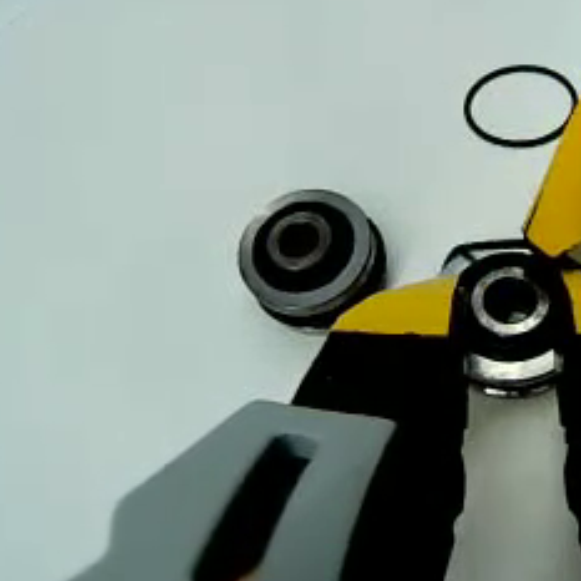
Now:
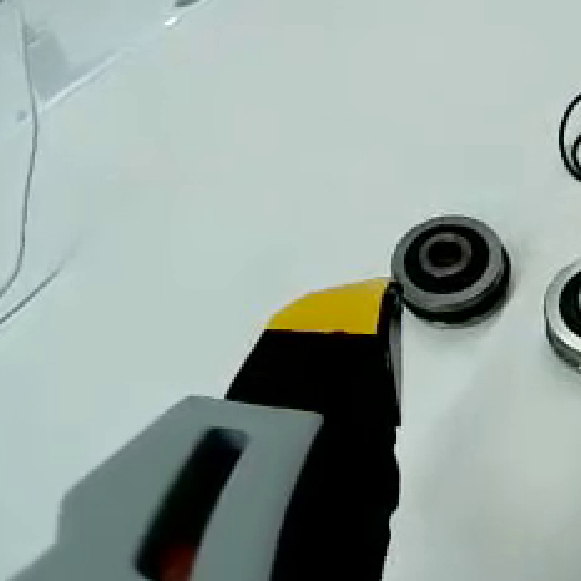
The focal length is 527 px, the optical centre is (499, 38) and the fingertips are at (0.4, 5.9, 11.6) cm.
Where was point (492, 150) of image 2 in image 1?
[380, 117]
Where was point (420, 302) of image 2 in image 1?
[275, 305]
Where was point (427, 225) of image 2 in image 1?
[281, 203]
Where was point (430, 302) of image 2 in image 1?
[286, 305]
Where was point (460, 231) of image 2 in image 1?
[319, 210]
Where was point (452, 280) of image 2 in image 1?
[308, 274]
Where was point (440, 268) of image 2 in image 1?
[292, 258]
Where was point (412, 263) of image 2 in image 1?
[261, 252]
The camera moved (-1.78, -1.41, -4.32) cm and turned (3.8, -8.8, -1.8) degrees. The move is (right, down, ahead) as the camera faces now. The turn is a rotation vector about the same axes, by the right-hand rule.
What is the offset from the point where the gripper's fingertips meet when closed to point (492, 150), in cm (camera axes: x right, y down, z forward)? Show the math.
In image 1: (380, 117)
Lens distortion: too large to triangulate
Depth ≈ 25.3 cm
Right of the camera = (x - centre x) * depth / focal length = (492 - 499) * 25.3 / 527 = -0.3 cm
Down from the camera = (y - centre y) * depth / focal length = (150 - 38) * 25.3 / 527 = 5.4 cm
From the fingertips = (right, down, depth) - fingertips = (-0.3, 5.4, 25.3) - (0.4, 5.9, 11.6) = (-0.7, -0.5, 13.7) cm
Would the fingertips close on that exact spot? no
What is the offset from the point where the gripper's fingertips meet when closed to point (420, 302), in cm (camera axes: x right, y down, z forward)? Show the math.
In image 1: (275, 305)
Lens distortion: too large to triangulate
Depth ≈ 16.6 cm
Right of the camera ≈ -2.7 cm
Down from the camera ≈ 9.2 cm
From the fingertips = (right, down, depth) - fingertips = (-2.7, 9.2, 16.6) - (0.4, 5.9, 11.6) = (-3.1, 3.3, 5.0) cm
Would the fingertips close on that exact spot? no
